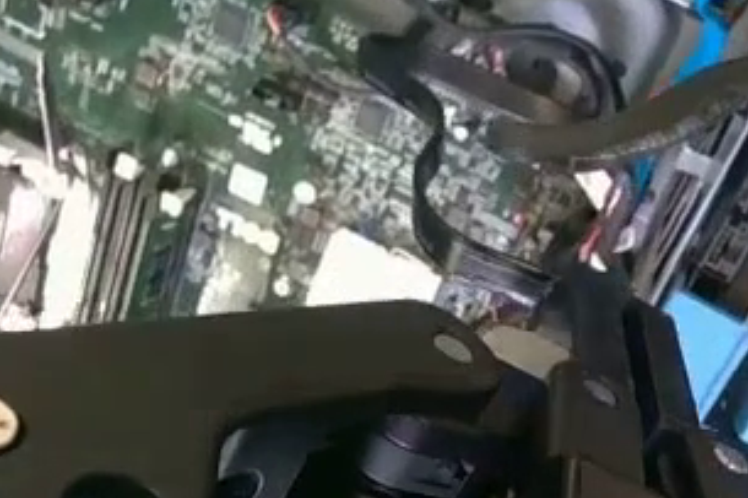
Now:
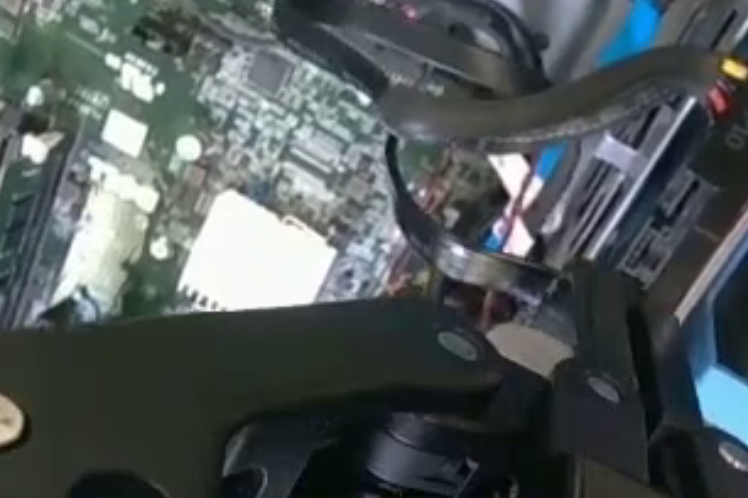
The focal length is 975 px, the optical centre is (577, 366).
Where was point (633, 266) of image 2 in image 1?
[716, 261]
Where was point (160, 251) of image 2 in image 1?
[282, 289]
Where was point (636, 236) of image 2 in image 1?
[716, 234]
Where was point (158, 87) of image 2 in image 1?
[275, 140]
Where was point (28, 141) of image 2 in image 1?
[165, 197]
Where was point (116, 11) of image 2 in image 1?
[237, 75]
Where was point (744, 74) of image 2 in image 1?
out of view
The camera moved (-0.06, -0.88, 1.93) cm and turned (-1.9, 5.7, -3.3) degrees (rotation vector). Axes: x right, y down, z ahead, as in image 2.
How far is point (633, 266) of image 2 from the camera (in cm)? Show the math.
In image 1: (716, 261)
Lens distortion: small
Without the rotation = (716, 261) rotated by (1.9, -5.7, 3.3) degrees = (625, 235)
Parallax in y = 235 - 266 = -31 px
Pixels from centre = 235 - 366 = -131 px
Depth = (focal length * move down - pixels from centre * move ahead) / parallax = (975 * (-0.88) - (-131) * 1.93) / (-31) = (-858 - (-252.83)) / (-31) = -605.17 / (-31) = 19.5 cm
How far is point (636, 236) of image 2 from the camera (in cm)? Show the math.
In image 1: (716, 234)
Lens distortion: small
Without the rotation = (716, 234) rotated by (1.9, -5.7, 3.3) degrees = (627, 208)
Parallax in y = 208 - 236 = -28 px
Pixels from centre = 208 - 366 = -158 px
Depth = (focal length * move down - pixels from centre * move ahead) / parallax = (975 * (-0.88) - (-158) * 1.93) / (-28) = (-858 - (-304.94)) / (-28) = -553.06 / (-28) = 19.8 cm
